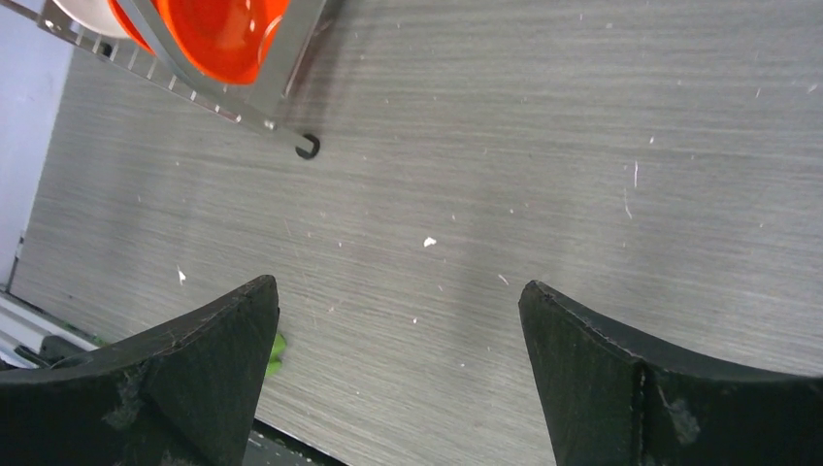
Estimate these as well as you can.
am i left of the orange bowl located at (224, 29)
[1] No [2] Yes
1
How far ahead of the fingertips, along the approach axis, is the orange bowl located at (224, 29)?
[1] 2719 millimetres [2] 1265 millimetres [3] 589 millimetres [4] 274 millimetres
4
